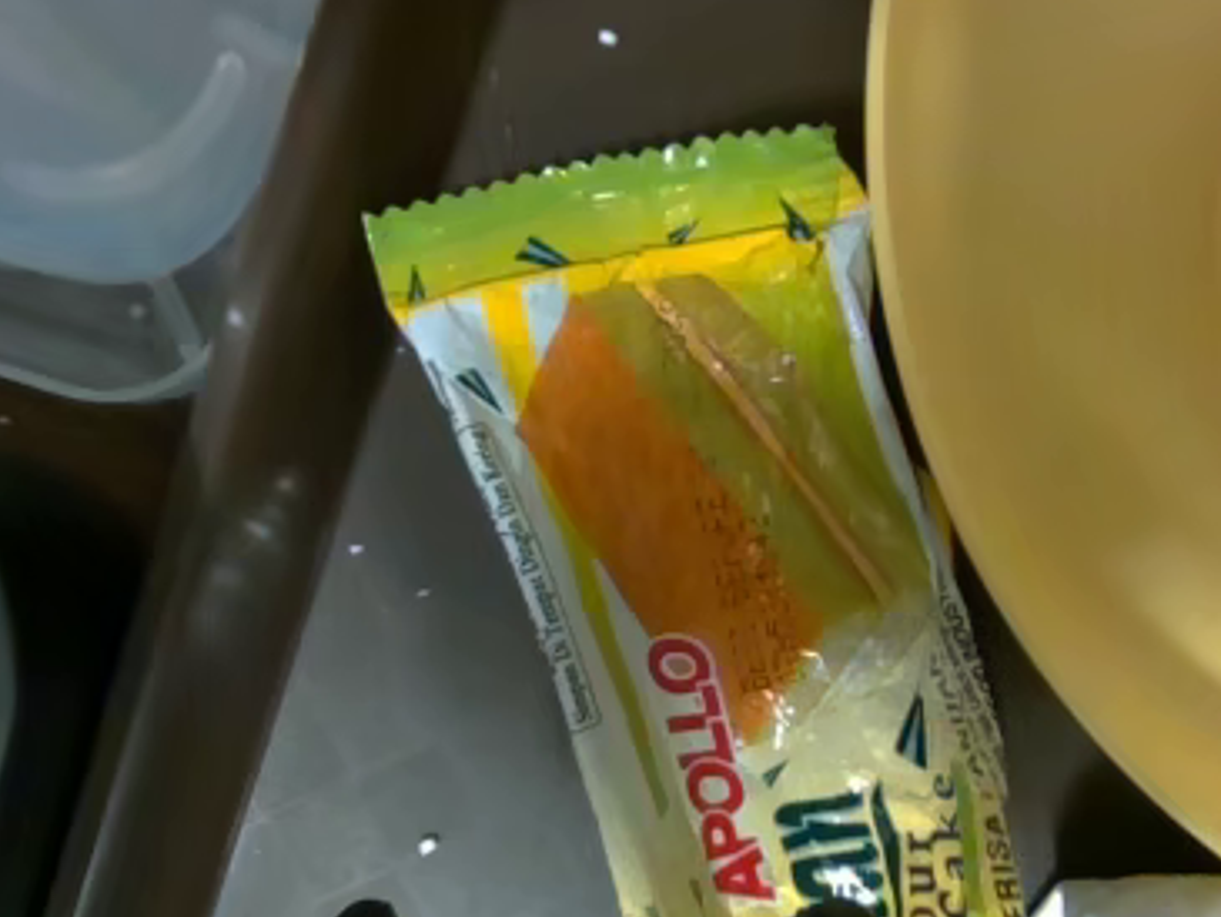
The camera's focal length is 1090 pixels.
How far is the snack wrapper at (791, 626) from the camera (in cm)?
12.4
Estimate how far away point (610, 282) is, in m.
0.120
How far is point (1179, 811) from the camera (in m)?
0.110
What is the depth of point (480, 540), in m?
0.133
